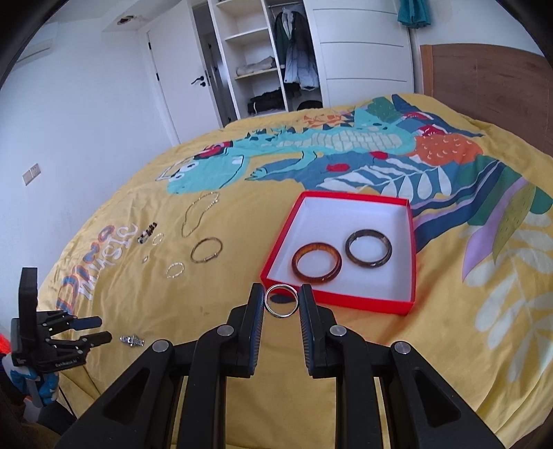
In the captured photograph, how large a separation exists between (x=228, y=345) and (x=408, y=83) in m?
1.838

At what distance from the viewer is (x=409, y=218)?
307mm

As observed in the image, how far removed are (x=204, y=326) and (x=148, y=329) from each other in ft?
0.354

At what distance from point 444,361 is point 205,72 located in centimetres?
221.3

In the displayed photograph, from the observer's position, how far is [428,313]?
0.202m

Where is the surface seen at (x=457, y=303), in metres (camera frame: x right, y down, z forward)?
(0.232, 0.089, 0.199)

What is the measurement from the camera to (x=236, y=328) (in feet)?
0.270

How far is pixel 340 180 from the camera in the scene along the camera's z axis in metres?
0.454

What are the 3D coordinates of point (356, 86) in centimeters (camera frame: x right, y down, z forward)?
(54.1, -107.9, 119.6)

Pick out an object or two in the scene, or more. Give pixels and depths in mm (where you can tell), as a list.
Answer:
- small pale ring-shaped bracelet (175,269)
- red box (346,299): 242 mm
- gold chain necklace (199,214)
- small thin hoop (158,238)
- gold bangle (206,250)
- silver ring (282,301)

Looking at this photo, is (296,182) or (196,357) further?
(296,182)

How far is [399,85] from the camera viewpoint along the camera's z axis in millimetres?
1111

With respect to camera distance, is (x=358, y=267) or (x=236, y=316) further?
(x=358, y=267)

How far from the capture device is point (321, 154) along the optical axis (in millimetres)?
601

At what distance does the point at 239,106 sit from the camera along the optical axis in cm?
143.5

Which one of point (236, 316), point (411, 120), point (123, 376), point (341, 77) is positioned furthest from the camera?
point (341, 77)

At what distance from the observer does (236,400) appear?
0.611 ft

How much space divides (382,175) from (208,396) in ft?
1.704
